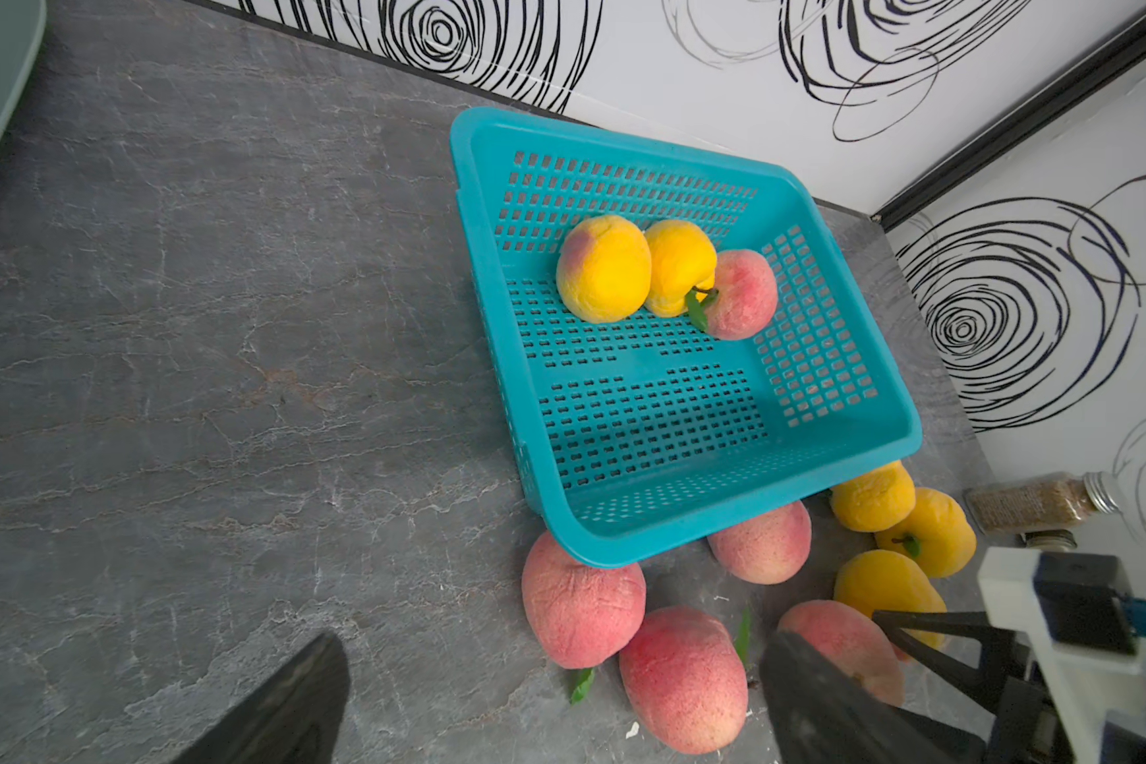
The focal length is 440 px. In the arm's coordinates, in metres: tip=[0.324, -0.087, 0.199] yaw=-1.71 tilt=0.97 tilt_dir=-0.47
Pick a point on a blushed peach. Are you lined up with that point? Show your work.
Blushed peach: at (683, 671)
Spot straight below the gripper: (411, 630)
Offset right in the picture ~ 0.141 m
Offset up in the picture ~ -0.021 m
Picture right, in the arm's axes = (cos(yaw), sin(yaw)) = (cos(-1.71), sin(-1.71)) = (-0.139, -0.990)
Picture up, in the arm's axes = (-sin(yaw), cos(yaw)) = (0.990, -0.139)
Move = offset right * picture right + offset up * picture up = 0.141 * (-0.139, -0.990) + (-0.021) * (0.990, -0.139) = (-0.040, -0.137) m
Goal = tip + move = (0.324, -0.087) + (-0.040, -0.137) = (0.284, -0.224) m
Length of the move = sqrt((-0.040)**2 + (-0.137)**2) = 0.143 m
Lined up (within 0.02 m)? 0.143 >= 0.02, so no
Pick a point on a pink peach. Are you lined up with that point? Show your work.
Pink peach: at (762, 548)
Spot straight below the gripper: (411, 630)
Offset right in the picture ~ 0.223 m
Offset up in the picture ~ 0.045 m
Picture right, in the arm's axes = (cos(yaw), sin(yaw)) = (cos(-1.71), sin(-1.71)) = (-0.139, -0.990)
Picture up, in the arm's axes = (-sin(yaw), cos(yaw)) = (0.990, -0.139)
Move = offset right * picture right + offset up * picture up = 0.223 * (-0.139, -0.990) + 0.045 * (0.990, -0.139) = (0.014, -0.227) m
Goal = tip + move = (0.324, -0.087) + (0.014, -0.227) = (0.338, -0.314) m
Length of the move = sqrt(0.014**2 + (-0.227)**2) = 0.227 m
Lined up (within 0.02 m)? 0.227 >= 0.02, so no
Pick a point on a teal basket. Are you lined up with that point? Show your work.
Teal basket: at (673, 430)
Spot straight below the gripper: (411, 630)
Offset right in the picture ~ 0.202 m
Offset up in the picture ~ 0.143 m
Picture right, in the arm's axes = (cos(yaw), sin(yaw)) = (cos(-1.71), sin(-1.71)) = (-0.139, -0.990)
Picture up, in the arm's axes = (-sin(yaw), cos(yaw)) = (0.990, -0.139)
Move = offset right * picture right + offset up * picture up = 0.202 * (-0.139, -0.990) + 0.143 * (0.990, -0.139) = (0.113, -0.220) m
Goal = tip + move = (0.324, -0.087) + (0.113, -0.220) = (0.437, -0.307) m
Length of the move = sqrt(0.113**2 + (-0.220)**2) = 0.247 m
Lined up (within 0.02 m)? 0.247 >= 0.02, so no
